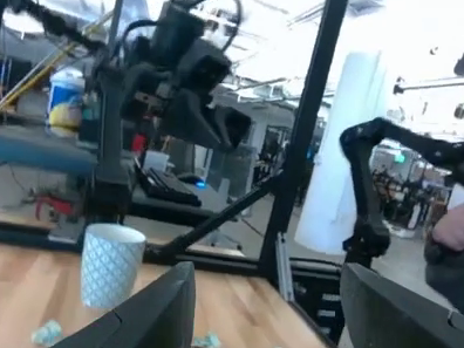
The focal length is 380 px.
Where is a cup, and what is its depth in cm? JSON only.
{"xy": [113, 240], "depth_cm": 48.8}
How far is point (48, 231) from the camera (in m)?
0.683
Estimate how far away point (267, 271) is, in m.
0.782
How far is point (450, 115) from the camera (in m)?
4.402
